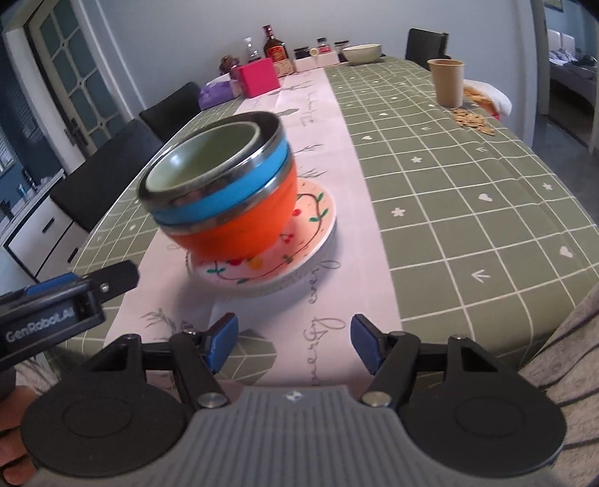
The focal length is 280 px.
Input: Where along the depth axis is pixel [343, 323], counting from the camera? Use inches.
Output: 8.0 in from the camera.
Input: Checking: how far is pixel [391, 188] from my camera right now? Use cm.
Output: 29.7 cm.
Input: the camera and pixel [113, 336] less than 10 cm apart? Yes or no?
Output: No
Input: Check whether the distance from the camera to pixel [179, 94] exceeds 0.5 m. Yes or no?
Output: Yes
